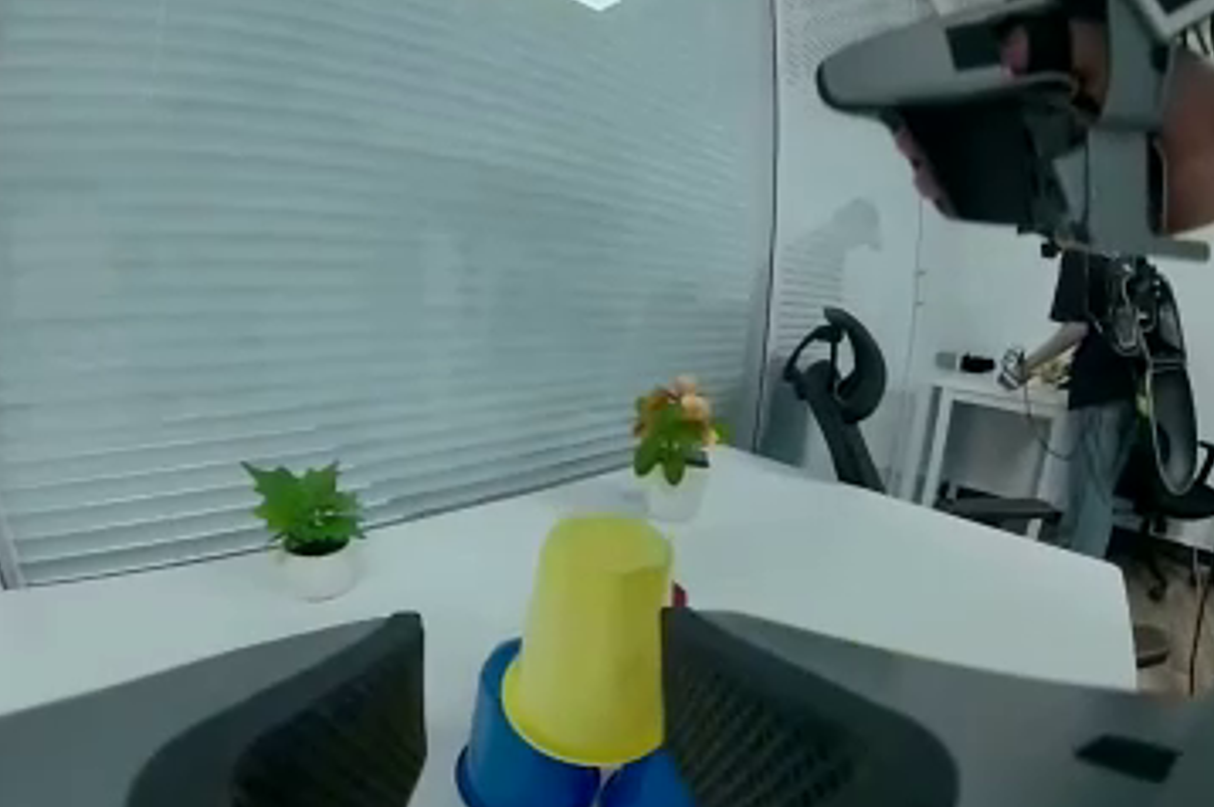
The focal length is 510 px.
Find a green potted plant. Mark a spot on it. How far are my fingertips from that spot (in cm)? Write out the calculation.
Where the fingertips would meet: pixel (568, 608), depth: about 11.0 cm
Green potted plant: pixel (310, 517), depth: about 35.1 cm
Ahead = object depth - fingertip depth = 35.1 - 11.0 = 24.1 cm
Right of the fingertips: about -17.2 cm
Down from the fingertips: about 5.2 cm
Distance = sqrt(ahead^2 + right^2 + down^2) = sqrt(24.1^2 + (-17.2)^2 + 5.2^2) = 30.1 cm
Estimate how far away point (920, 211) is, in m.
1.373
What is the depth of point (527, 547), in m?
0.481
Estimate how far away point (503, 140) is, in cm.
52.5
